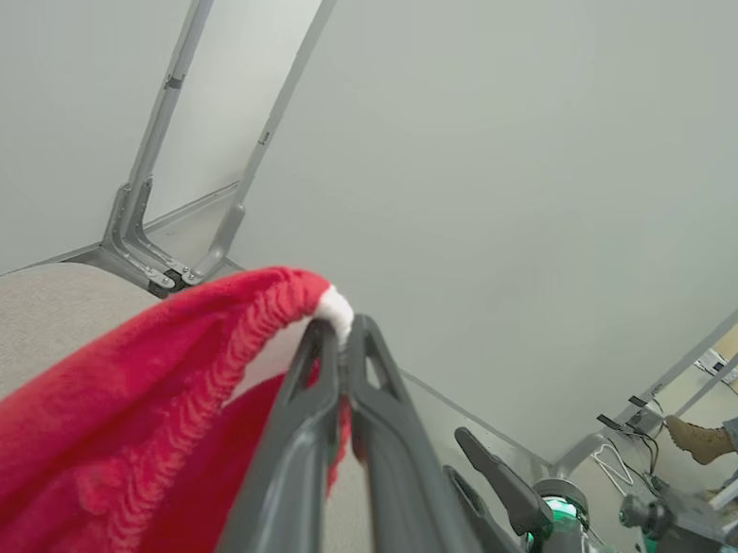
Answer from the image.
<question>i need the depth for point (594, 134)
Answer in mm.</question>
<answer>742 millimeters</answer>
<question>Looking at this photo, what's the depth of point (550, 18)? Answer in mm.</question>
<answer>703 millimeters</answer>
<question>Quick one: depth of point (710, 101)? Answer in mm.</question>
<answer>706 millimeters</answer>
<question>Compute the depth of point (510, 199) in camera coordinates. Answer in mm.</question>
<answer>793 millimeters</answer>
